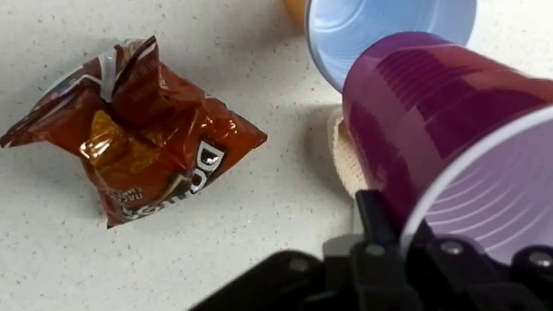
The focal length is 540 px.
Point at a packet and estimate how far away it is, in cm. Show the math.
Position in the image: (156, 138)
Endpoints: (63, 79), (194, 193)
Apparent size = √((194 - 63)² + (193 - 79)²) = 174 px
Actual size ≈ 10.5 cm
Depth = focal length · actual size / apparent size = 540 · 10.5 / 174 = 32.6 cm
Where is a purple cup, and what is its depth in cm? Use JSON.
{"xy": [522, 162], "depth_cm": 20.4}
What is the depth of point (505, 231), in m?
0.206
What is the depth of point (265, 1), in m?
0.374
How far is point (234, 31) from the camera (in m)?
0.378
